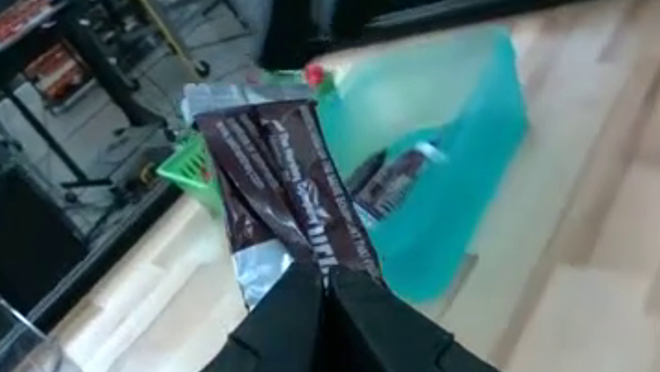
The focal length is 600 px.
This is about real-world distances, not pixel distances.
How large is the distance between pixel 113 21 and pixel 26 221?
1964 mm

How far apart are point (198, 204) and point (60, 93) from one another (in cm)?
374.9

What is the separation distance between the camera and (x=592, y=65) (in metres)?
0.430

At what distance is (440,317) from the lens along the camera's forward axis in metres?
0.319

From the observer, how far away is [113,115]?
4.019m

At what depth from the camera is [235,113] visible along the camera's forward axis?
5.27 inches

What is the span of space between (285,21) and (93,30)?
3686 mm

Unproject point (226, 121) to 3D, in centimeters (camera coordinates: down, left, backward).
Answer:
(-1.4, 2.3, -13.2)

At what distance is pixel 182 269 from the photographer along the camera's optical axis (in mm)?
491

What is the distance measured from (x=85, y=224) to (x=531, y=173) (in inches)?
121.79

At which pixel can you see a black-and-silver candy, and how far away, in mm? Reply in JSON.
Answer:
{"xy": [283, 189], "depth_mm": 126}

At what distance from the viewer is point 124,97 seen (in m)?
3.680

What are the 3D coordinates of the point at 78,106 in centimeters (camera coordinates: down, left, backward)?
(-54.2, 171.4, -392.0)

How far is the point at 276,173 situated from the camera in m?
0.128

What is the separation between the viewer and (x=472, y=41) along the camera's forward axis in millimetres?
402

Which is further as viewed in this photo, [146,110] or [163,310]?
[146,110]

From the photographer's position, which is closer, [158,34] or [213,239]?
[213,239]

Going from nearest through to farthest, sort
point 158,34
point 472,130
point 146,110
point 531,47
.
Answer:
point 472,130 < point 531,47 < point 146,110 < point 158,34
